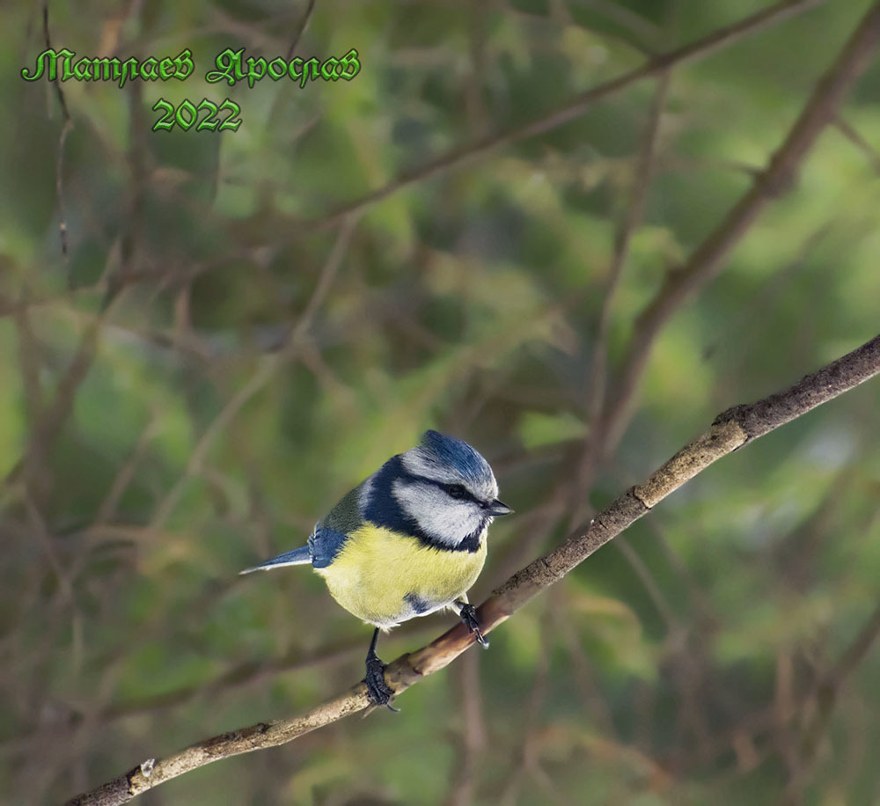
Query: Which one is less deep in the scene, the blue tit at (407, 542) or the spot at pixel (800, 125)?
Result: The blue tit at (407, 542)
Query: Estimate the real-world distance between the blue tit at (407, 542) and the spot at pixel (800, 125).
Result: 10.7 in
Query: Say the depth of the spot at pixel (372, 5).
Result: 21.1 in
Query: Checking: how far is the spot at pixel (7, 167) from my camera right now?
Result: 21.4 in
